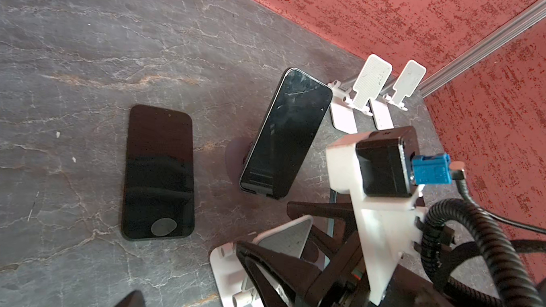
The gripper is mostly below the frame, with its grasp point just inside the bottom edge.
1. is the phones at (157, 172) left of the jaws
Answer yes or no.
yes
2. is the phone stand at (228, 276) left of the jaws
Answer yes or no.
yes
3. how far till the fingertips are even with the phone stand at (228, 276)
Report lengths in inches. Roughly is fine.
approx. 6 in
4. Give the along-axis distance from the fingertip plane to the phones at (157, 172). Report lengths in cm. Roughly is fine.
approx. 20 cm
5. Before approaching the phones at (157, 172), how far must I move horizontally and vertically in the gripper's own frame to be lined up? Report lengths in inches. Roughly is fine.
left 5 in, then down 3 in
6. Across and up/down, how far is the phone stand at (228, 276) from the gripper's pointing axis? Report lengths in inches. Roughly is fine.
left 2 in, then down 7 in
